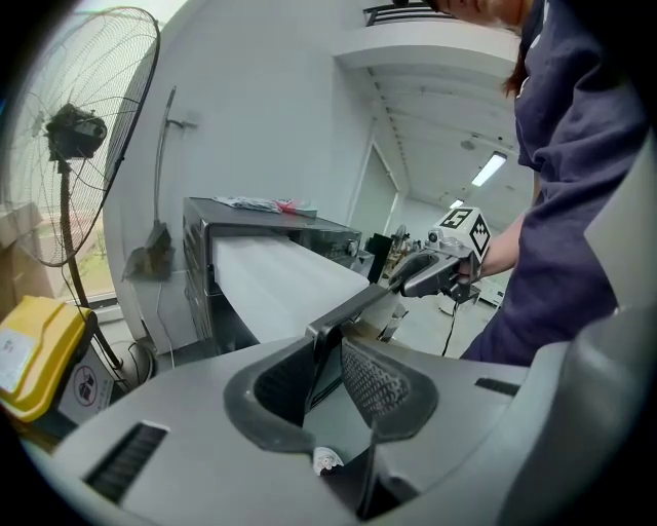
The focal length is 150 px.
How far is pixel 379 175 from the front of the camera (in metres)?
2.97

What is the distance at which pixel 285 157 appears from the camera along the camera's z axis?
3.509 ft

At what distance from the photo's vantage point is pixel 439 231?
0.26 meters

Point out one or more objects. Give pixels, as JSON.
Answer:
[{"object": "black pedestal fan", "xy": [77, 133]}]

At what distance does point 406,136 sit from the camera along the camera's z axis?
2.34m

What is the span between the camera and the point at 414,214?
15.872ft

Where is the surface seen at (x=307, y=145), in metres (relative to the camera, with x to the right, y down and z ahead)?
(-0.174, -0.993, 1.177)

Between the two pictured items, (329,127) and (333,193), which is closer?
(329,127)

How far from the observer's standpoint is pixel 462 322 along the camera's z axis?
7.875 feet

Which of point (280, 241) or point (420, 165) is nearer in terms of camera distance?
point (280, 241)

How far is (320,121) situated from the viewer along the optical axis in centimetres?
115.7

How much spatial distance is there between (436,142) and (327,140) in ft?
7.67

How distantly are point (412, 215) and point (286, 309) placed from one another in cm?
579.2

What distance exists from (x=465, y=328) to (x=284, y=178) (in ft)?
12.21

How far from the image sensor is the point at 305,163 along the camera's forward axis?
49.46 inches

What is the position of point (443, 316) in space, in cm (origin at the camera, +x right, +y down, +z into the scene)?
(228.6, 114.7, 251.8)

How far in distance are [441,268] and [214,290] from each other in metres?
0.41

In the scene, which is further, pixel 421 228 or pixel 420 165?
pixel 421 228
